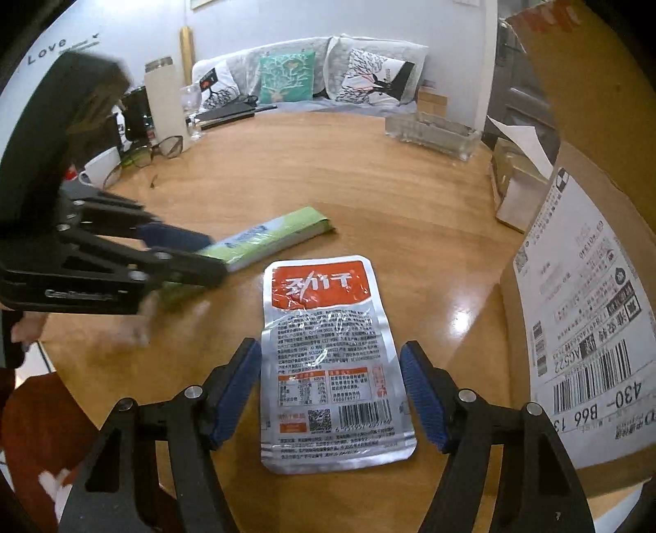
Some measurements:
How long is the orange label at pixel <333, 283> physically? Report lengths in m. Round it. 0.06 meters.
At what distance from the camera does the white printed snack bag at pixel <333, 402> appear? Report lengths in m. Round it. 0.10 meters.
